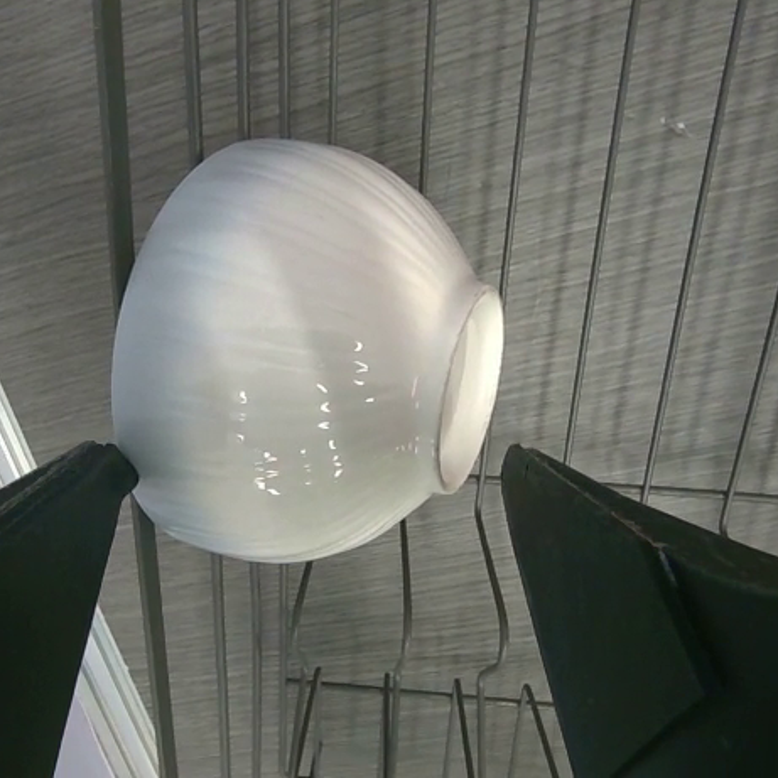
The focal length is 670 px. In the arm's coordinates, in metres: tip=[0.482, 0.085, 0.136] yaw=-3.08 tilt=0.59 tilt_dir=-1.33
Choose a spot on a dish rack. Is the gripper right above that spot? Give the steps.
Dish rack: pixel (284, 718)
Spot straight below the gripper: (310, 457)
Error right in the image ≈ -0.028 m
Error up in the image ≈ -0.200 m
Image right, in the arm's axes = (cos(yaw), sin(yaw)) = (cos(-3.08), sin(-3.08)) = (-0.998, -0.062)
Image up, in the arm's axes = (-sin(yaw), cos(yaw)) = (0.062, -0.998)
Move = error right · image right + error up · image up = -0.028 · (-0.998, -0.062) + (-0.200) · (0.062, -0.998) = (0.016, 0.201) m
Goal = tip + move = (0.482, 0.085) + (0.016, 0.201) = (0.498, 0.286) m
Distance to move = √(0.016² + 0.201²) = 0.202 m
Lined up (within 0.02 m)? 0.202 ≥ 0.02, so no
